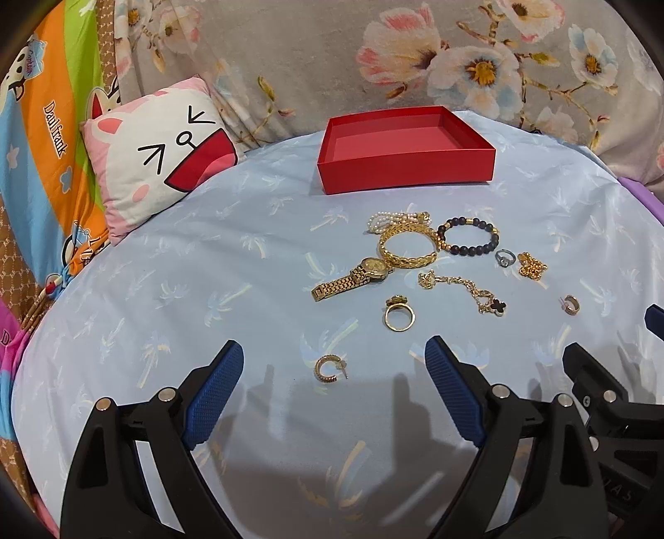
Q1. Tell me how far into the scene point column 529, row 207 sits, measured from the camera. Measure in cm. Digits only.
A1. 24.3

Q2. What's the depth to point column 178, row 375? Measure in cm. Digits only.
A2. 15.5

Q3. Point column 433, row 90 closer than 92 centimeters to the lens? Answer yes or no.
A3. yes

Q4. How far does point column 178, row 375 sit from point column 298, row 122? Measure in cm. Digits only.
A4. 57.1

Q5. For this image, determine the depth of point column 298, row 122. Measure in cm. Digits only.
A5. 53.0

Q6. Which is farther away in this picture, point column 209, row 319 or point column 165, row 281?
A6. point column 165, row 281

